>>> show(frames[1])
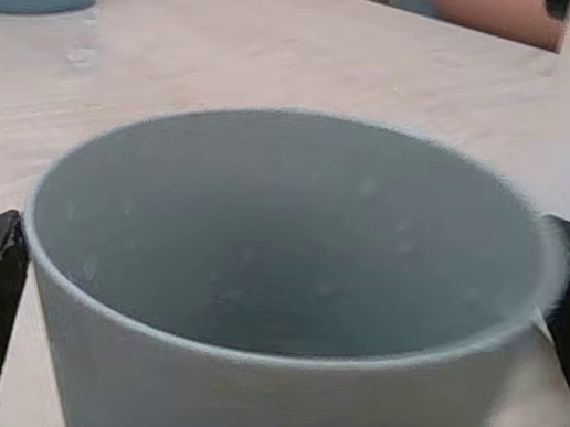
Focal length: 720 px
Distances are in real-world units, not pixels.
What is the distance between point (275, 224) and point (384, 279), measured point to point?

About 2.3 cm apart.

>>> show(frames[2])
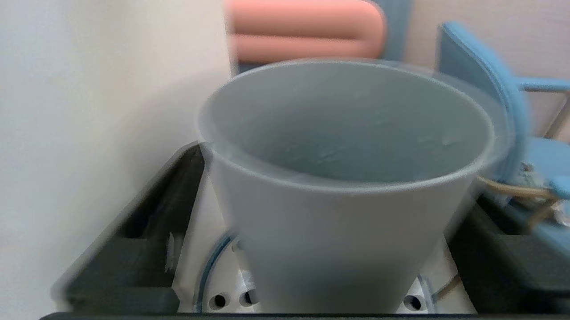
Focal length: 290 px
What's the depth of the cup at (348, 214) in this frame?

5.2 cm or so.

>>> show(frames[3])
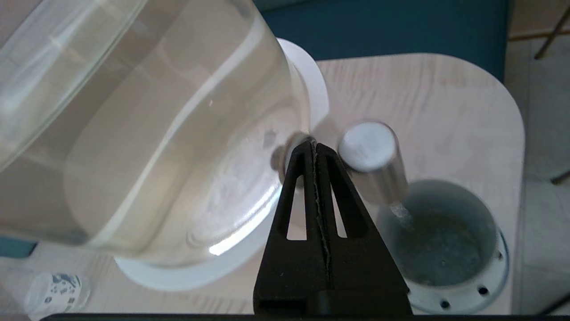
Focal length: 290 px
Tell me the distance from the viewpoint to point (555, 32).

Roughly 100.4 cm from the viewpoint.

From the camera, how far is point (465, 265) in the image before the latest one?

It's about 8.0 cm away.

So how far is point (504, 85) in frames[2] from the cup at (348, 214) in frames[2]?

That's roughly 61.7 cm.

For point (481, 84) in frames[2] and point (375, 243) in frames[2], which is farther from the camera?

Point (481, 84) in frames[2] lies farther out.

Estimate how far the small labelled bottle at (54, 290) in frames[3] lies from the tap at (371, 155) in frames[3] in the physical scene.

Looks like 65.3 cm.

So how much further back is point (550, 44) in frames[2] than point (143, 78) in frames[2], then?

88.4 cm farther.

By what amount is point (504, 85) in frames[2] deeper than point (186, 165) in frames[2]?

Around 40.7 cm deeper.

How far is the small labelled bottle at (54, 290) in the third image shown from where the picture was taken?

It's roughly 52.1 cm from the lens.

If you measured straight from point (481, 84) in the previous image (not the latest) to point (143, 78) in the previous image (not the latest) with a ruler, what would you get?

approx 66.1 cm

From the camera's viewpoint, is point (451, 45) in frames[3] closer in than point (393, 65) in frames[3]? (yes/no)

No

